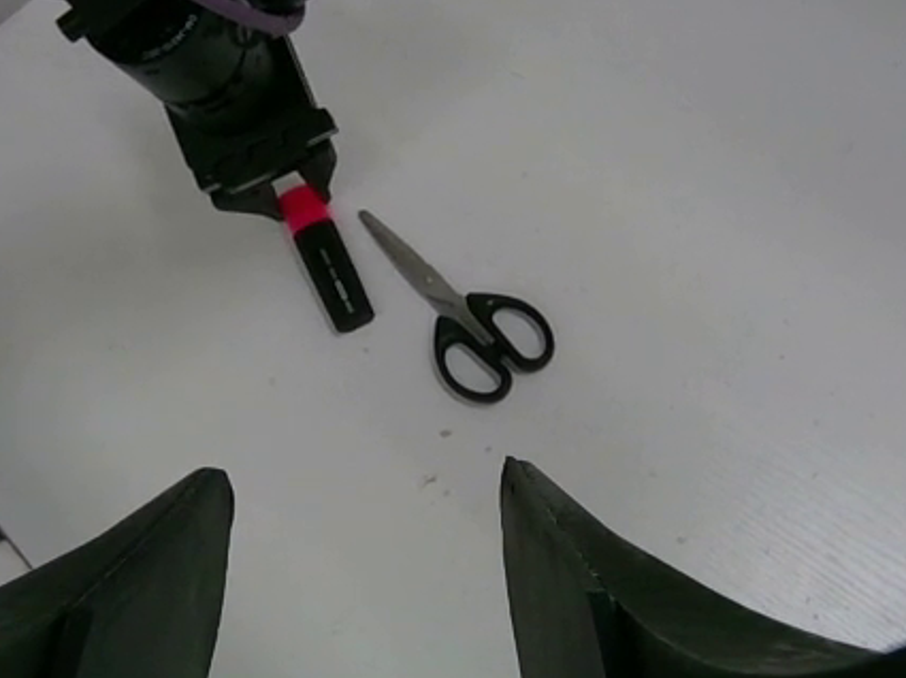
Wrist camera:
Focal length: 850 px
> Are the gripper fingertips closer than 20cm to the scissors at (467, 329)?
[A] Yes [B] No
[B] No
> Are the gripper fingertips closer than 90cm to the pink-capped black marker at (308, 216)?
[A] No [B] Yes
[B] Yes
